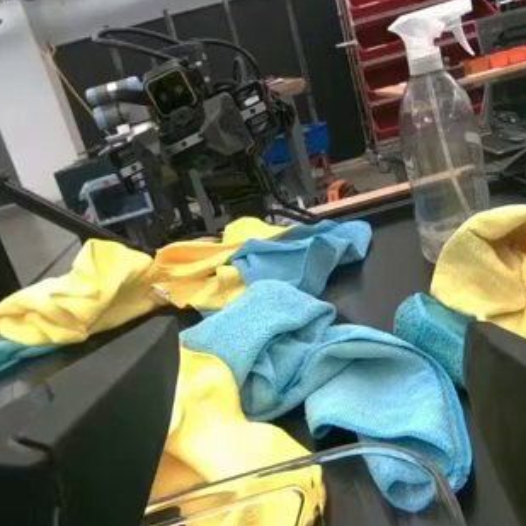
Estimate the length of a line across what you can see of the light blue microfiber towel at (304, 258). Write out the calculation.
True size ≈ 15.6 cm
Opposite edges: (230, 258), (360, 258)
Apparent size = 360 − 230 = 130 px
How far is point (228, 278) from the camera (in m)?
0.600
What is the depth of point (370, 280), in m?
0.602
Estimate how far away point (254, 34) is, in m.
4.364
